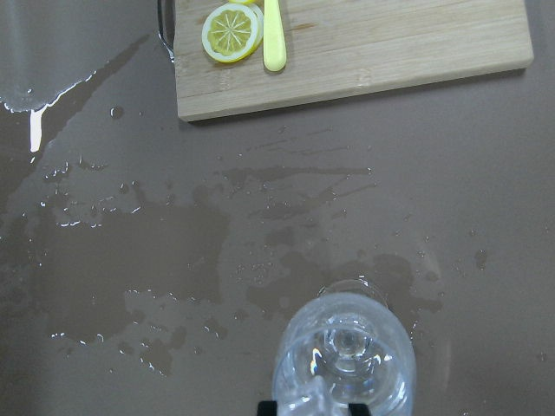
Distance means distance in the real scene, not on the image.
**how far between point <240, 182> and point <347, 46>
Tell me briefly.**
Straight line: 0.165 meters.

**Please tell me the depth of point <347, 46> as seen from the camera. Tell me briefly.**
Depth: 0.375 meters.

**depth of point <137, 22>
Tell me briefly.**
0.443 meters or so.

**From where the camera is, is point <199, 277> the more distant one compared to point <400, 334>?**
Yep

**Depth estimate for point <352, 198>, please. Tell me briefly.**
It's about 0.379 meters away.

**Guess how far point <350, 253> is from the lens. Tell me briefly.**
0.375 meters or so.

